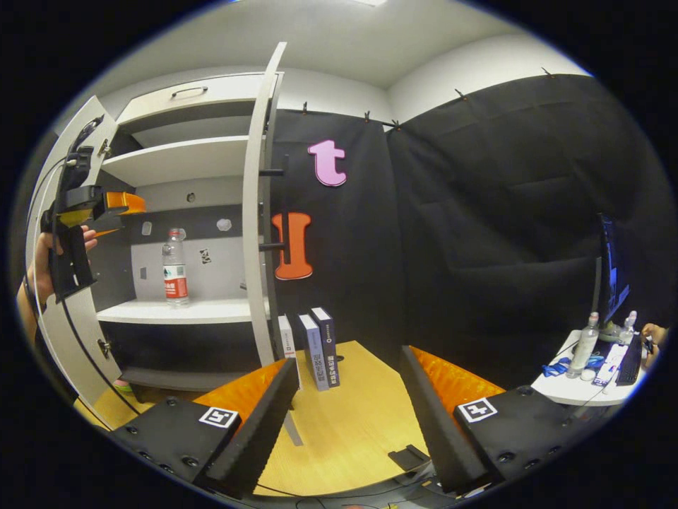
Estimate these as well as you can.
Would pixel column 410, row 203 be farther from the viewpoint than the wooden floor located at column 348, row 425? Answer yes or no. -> yes
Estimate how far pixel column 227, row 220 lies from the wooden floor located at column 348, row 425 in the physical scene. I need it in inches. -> 30.3 in
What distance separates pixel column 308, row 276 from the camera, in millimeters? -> 955 mm
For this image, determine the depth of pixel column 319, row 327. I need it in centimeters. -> 64.2 cm
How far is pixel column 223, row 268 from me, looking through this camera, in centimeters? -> 65.6 cm
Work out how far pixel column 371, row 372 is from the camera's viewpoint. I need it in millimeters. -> 731 mm
